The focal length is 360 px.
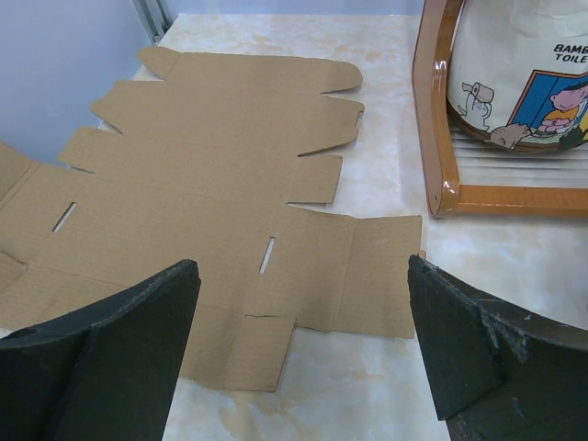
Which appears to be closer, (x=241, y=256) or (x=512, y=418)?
(x=512, y=418)

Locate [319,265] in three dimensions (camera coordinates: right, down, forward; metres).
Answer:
(0.014, 0.031, 0.249)

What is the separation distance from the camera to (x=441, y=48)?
0.850 feet

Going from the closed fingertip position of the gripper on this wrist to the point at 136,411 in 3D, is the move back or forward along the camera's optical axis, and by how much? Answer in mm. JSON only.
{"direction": "back", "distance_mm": 54}

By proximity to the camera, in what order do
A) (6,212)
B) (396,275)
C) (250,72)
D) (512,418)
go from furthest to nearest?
1. (250,72)
2. (6,212)
3. (396,275)
4. (512,418)

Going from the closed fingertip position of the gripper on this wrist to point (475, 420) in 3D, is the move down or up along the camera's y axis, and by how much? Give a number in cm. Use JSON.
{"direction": "down", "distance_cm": 3.1}

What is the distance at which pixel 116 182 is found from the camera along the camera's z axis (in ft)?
1.013

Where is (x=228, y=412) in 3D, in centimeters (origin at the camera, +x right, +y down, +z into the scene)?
(-4.0, 10.9, 20.3)

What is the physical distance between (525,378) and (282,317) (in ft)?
0.569

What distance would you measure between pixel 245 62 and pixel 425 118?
215 millimetres

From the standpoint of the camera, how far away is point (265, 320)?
0.757 ft

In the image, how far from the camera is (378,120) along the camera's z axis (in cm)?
32.6

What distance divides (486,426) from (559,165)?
0.262 meters

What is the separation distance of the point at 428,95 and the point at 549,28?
0.303ft

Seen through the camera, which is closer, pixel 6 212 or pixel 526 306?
pixel 526 306

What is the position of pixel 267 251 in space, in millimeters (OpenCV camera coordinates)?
(-22, 22, 259)

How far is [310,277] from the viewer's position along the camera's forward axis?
0.804 feet

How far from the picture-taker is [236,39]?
423mm

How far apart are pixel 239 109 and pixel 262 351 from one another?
231mm

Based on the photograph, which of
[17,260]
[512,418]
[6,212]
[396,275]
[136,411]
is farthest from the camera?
[6,212]

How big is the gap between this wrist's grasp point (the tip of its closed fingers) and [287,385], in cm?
9.8

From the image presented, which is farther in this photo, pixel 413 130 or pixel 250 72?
pixel 250 72

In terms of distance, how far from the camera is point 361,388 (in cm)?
20.5

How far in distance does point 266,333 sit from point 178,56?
33.8 centimetres

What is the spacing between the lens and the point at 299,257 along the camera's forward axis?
254mm

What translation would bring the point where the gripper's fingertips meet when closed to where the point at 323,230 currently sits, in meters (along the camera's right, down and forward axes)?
(0.018, -0.012, 0.116)

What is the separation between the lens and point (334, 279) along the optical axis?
242mm
